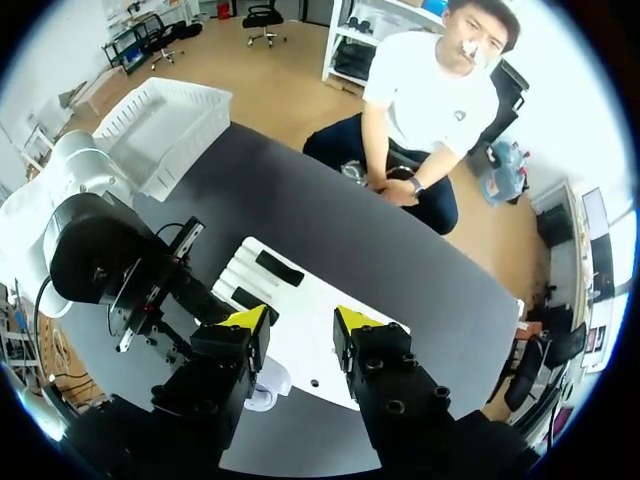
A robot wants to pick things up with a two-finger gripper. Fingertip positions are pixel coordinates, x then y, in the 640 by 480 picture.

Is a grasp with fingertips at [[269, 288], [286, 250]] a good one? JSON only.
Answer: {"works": true}

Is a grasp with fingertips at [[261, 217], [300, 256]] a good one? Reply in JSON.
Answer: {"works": false, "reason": "misses"}

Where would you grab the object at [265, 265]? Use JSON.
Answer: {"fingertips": [[271, 282], [287, 257]]}

